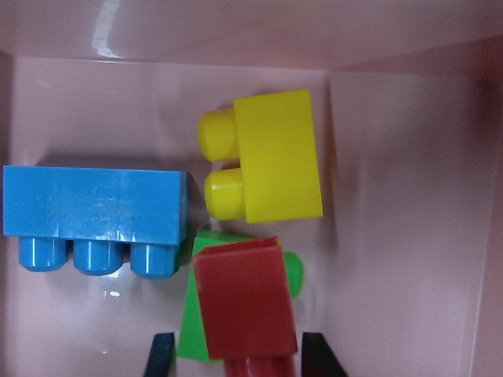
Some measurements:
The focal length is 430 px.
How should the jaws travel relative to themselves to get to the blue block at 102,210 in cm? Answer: 7 cm left, 5 cm up and 7 cm forward
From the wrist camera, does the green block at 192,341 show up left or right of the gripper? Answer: Left
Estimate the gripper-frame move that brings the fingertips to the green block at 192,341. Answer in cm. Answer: 2 cm left, 2 cm down and 6 cm forward
